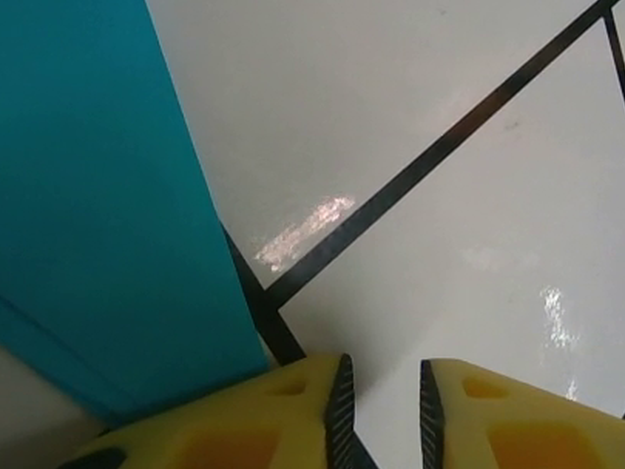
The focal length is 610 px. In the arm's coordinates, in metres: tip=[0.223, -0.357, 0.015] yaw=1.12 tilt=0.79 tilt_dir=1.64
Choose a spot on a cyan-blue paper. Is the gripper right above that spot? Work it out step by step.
Cyan-blue paper: at (43, 167)
Where the gripper would land: (357, 370)
Error right in the image: about -0.044 m
Error up in the image: about 0.036 m
Image right, in the arm's axes = (cos(yaw), sin(yaw)) = (cos(1.12), sin(1.12)) = (0.436, 0.900)
Image up, in the arm's axes = (-sin(yaw), cos(yaw)) = (-0.900, 0.436)
Move = error right * image right + error up * image up = -0.044 * (0.436, 0.900) + 0.036 * (-0.900, 0.436) = (-0.052, -0.024) m
Target = tip + move = (0.223, -0.357) + (-0.052, -0.024) = (0.171, -0.381) m
Distance to move = sqrt((-0.052)^2 + (-0.024)^2) = 0.057 m
Lined up (within 0.02 m)? 0.057 >= 0.02, so no
